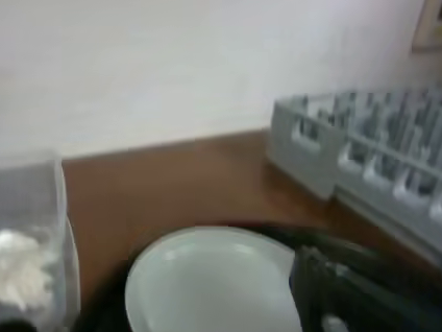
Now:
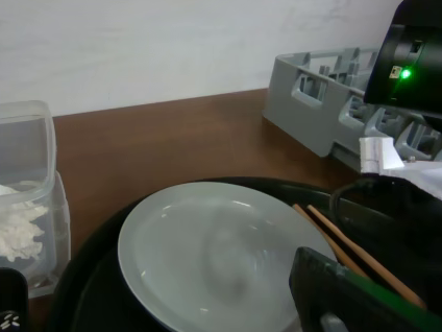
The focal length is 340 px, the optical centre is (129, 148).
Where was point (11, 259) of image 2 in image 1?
[23, 308]
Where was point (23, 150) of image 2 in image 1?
[33, 196]
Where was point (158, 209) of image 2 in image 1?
[165, 255]
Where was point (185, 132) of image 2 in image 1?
[189, 173]
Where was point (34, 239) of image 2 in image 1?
[45, 287]
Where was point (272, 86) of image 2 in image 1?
[273, 128]
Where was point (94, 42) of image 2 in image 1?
[101, 88]
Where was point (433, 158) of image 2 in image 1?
[431, 201]
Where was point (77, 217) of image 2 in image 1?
[85, 263]
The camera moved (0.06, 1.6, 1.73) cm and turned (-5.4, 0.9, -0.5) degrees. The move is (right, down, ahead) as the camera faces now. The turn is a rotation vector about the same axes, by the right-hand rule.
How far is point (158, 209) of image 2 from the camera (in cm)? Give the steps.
Match in image 1: (165, 255)
Lens distortion: small
Corrected for the turn = (165, 255) rotated by (5.4, -0.9, 0.5) degrees = (158, 221)
Disparity in y = 221 - 209 = 12 px
Pixels from centre = 221 - 148 = 73 px
Depth = (focal length × move down - pixels from centre × move ahead) / disparity = (340 × 1.6 - 73 × 1.73) / 12 = (544 - 126.29) / 12 = 417.71 / 12 = 34.8 cm
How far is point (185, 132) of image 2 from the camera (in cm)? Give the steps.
Match in image 1: (189, 173)
Lens distortion: small
Corrected for the turn = (189, 173) rotated by (5.4, -0.9, 0.5) degrees = (183, 141)
Disparity in y = 141 - 132 = 9 px, too small to triangulate
Depth ≈ 55.3 cm
